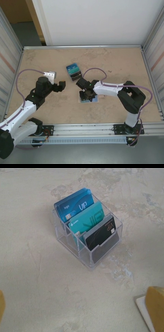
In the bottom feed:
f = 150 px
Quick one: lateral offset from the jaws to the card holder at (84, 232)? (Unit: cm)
right by 1.9 cm
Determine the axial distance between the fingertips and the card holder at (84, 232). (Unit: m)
about 0.170 m
